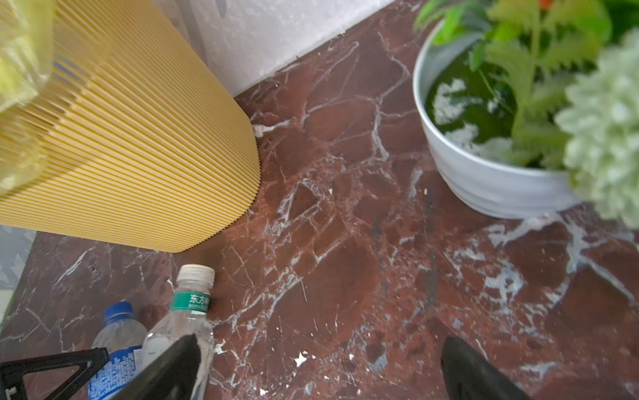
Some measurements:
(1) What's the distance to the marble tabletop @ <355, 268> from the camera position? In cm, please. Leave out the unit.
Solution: 25
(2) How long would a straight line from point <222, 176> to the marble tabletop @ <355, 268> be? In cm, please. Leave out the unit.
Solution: 17
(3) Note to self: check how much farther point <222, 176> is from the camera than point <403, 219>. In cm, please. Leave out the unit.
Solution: 4
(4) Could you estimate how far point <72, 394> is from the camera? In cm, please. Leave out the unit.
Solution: 23
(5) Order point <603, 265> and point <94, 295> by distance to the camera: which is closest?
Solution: point <603, 265>
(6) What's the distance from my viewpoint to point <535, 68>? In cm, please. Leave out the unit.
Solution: 11
